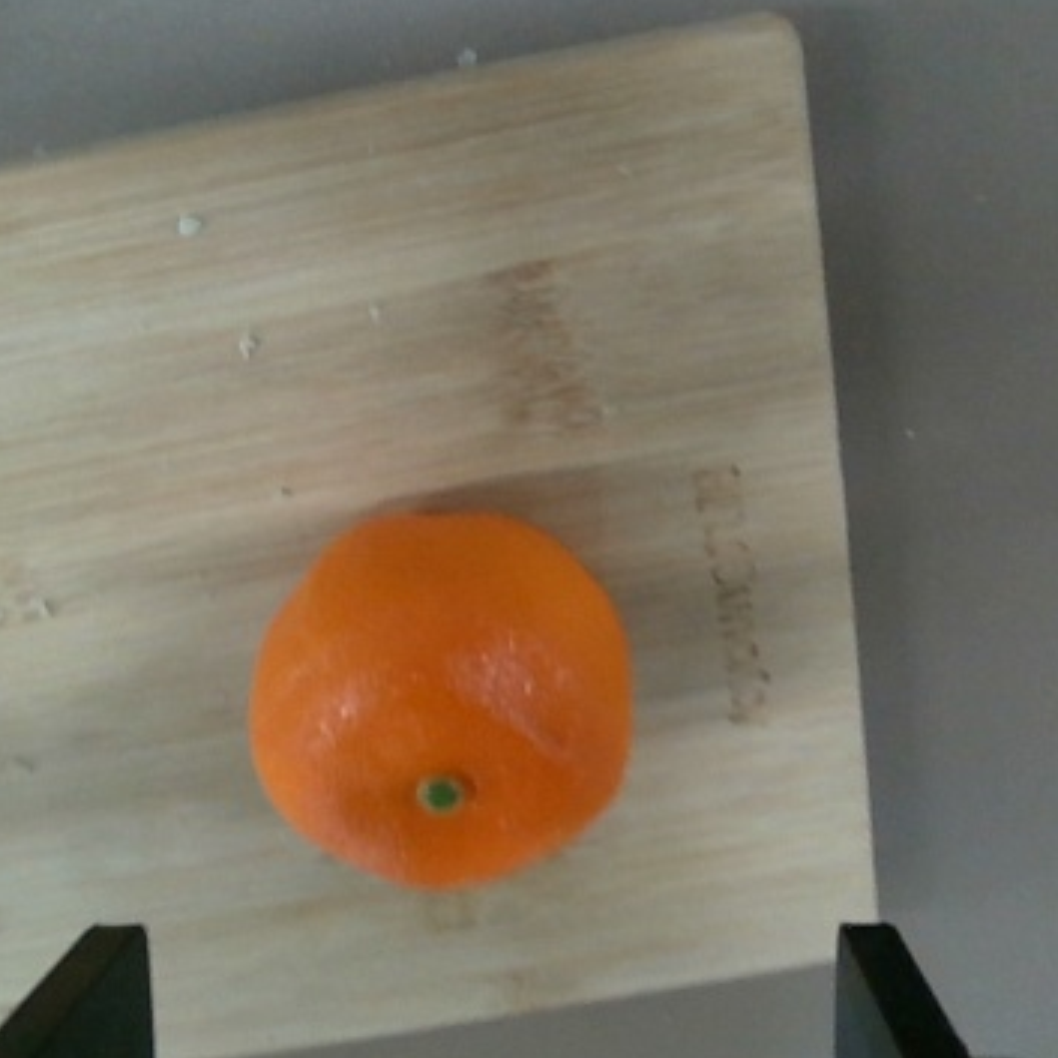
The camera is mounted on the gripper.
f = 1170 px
In the real world, how wide is the orange?
A. 1.3 inches
B. 2.8 inches
B
The orange or the cutting board, which one's closer?
A. the orange
B. the cutting board
A
